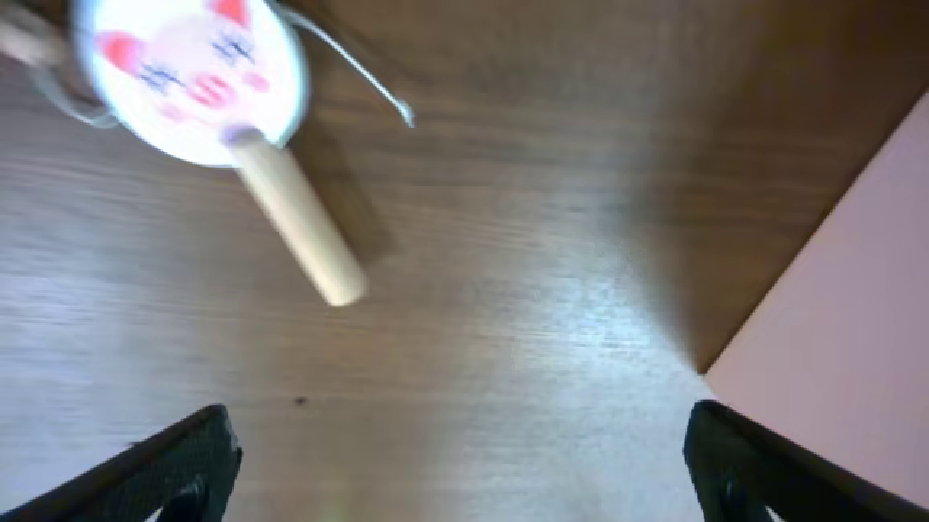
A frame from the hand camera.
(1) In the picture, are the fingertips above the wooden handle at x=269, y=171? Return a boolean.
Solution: False
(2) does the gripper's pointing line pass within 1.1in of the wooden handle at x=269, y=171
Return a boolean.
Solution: False
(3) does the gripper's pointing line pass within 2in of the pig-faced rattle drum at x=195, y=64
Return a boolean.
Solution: False
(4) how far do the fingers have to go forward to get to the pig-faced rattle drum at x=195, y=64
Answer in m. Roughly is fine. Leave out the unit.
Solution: 0.05
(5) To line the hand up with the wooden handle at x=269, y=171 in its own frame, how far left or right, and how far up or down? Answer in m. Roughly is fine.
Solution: 0.05 to the left, 0.04 up
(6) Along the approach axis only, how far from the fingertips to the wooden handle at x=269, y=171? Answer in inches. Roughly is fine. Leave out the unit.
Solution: 2
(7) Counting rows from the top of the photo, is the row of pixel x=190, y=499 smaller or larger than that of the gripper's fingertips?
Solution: Larger
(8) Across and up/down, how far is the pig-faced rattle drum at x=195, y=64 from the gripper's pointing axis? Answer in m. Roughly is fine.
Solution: 0.07 to the left, 0.07 up
